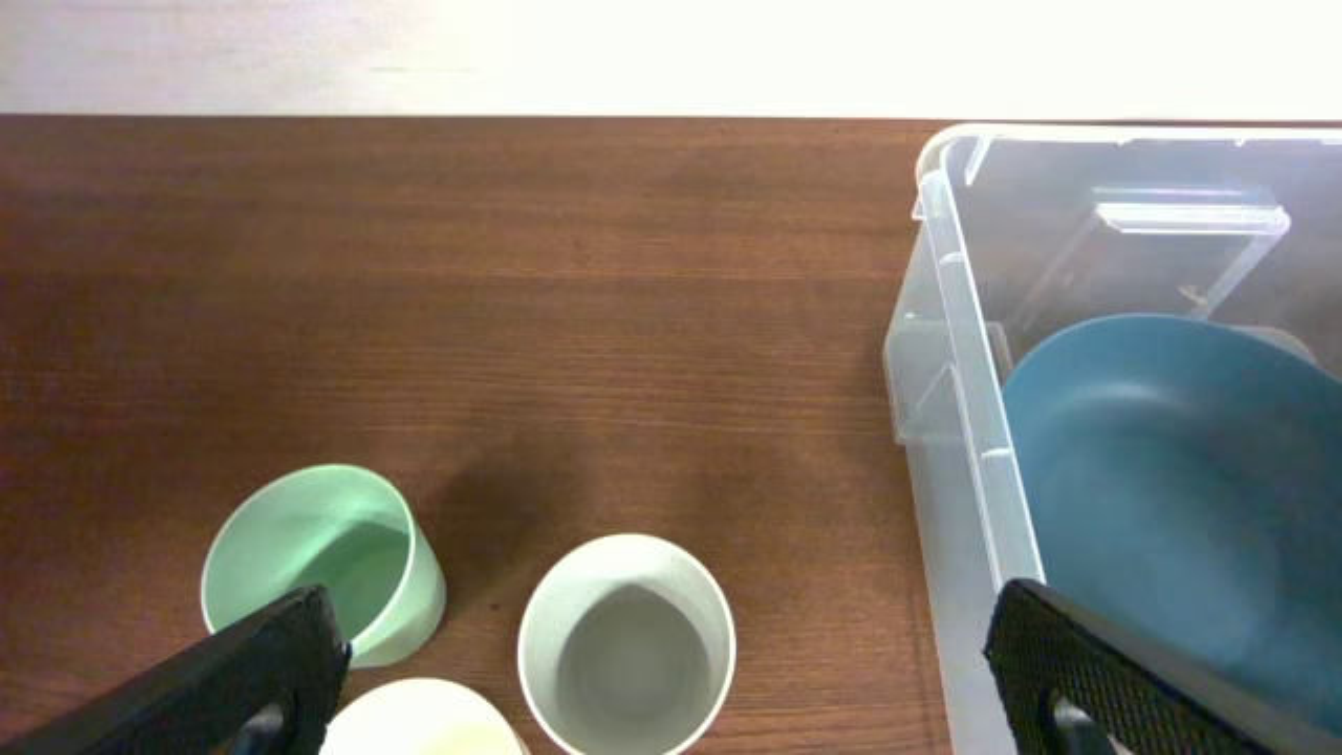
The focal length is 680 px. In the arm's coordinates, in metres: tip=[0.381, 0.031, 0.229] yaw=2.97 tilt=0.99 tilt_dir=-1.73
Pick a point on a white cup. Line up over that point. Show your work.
White cup: pixel (625, 642)
Going straight down, the gripper lands at: (674, 725)
Gap right in the image ~ -0.023 m
Gap up in the image ~ 0.037 m
Image right, in the arm's axes = (cos(yaw), sin(yaw)) = (cos(2.97), sin(2.97)) = (-0.985, 0.171)
Image up, in the arm's axes = (-sin(yaw), cos(yaw)) = (-0.171, -0.985)
Move = gap right * image right + gap up * image up = -0.023 * (-0.985, 0.171) + 0.037 * (-0.171, -0.985) = (0.016, -0.040) m
Goal = tip + move = (0.381, 0.031) + (0.016, -0.040) = (0.397, -0.009) m
Distance to move = sqrt(0.016**2 + (-0.040)**2) = 0.043 m
Lined up before the move (within 0.02 m)? 0.043 >= 0.02, so no
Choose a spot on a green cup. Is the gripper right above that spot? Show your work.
Green cup: pixel (323, 531)
Going straight down, the gripper lands at: (674, 725)
Gap right in the image ~ -0.159 m
Gap up in the image ~ 0.077 m
Image right, in the arm's axes = (cos(yaw), sin(yaw)) = (cos(2.97), sin(2.97)) = (-0.985, 0.171)
Image up, in the arm's axes = (-sin(yaw), cos(yaw)) = (-0.171, -0.985)
Move = gap right * image right + gap up * image up = -0.159 * (-0.985, 0.171) + 0.077 * (-0.171, -0.985) = (0.143, -0.103) m
Goal = tip + move = (0.381, 0.031) + (0.143, -0.103) = (0.524, -0.072) m
Distance to move = sqrt(0.143**2 + (-0.103)**2) = 0.176 m
Lined up (within 0.02 m)? 0.176 >= 0.02, so no
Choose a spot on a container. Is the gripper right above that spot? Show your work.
Container: pixel (1093, 221)
Going straight down, the gripper lands at: (674, 725)
Gap right in the image ~ 0.195 m
Gap up in the image ~ 0.205 m
Image right, in the arm's axes = (cos(yaw), sin(yaw)) = (cos(2.97), sin(2.97)) = (-0.985, 0.171)
Image up, in the arm's axes = (-sin(yaw), cos(yaw)) = (-0.171, -0.985)
Move = gap right * image right + gap up * image up = 0.195 * (-0.985, 0.171) + 0.205 * (-0.171, -0.985) = (-0.227, -0.169) m
Goal = tip + move = (0.381, 0.031) + (-0.227, -0.169) = (0.154, -0.138) m
Distance to move = sqrt((-0.227)**2 + (-0.169)**2) = 0.283 m
Lined up (within 0.02 m)? 0.283 >= 0.02, so no
